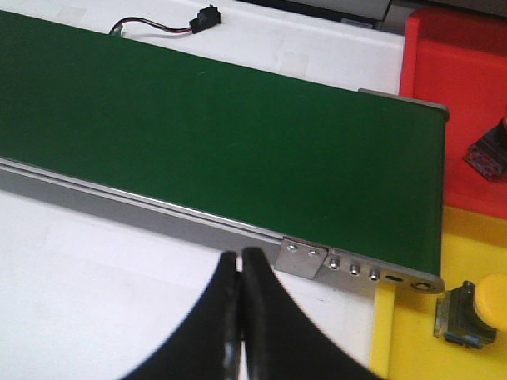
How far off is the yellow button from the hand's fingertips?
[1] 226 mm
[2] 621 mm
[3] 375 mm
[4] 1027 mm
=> 1
